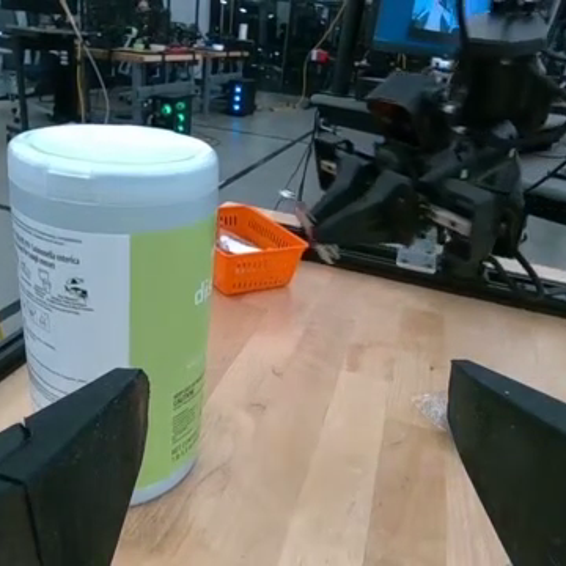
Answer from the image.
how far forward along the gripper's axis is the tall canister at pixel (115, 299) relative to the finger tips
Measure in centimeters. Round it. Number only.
13
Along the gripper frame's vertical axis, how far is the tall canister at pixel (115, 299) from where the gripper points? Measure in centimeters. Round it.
down 3
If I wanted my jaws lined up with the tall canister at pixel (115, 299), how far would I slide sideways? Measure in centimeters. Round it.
left 8
